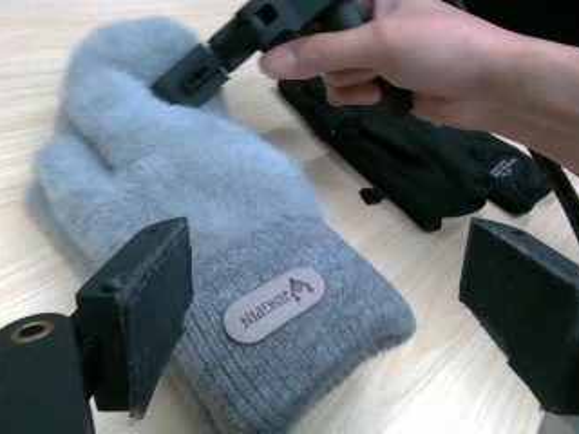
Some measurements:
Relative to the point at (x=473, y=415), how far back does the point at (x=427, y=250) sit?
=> The point at (x=427, y=250) is 74 millimeters farther back.
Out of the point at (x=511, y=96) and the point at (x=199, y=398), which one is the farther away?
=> The point at (x=511, y=96) is more distant.
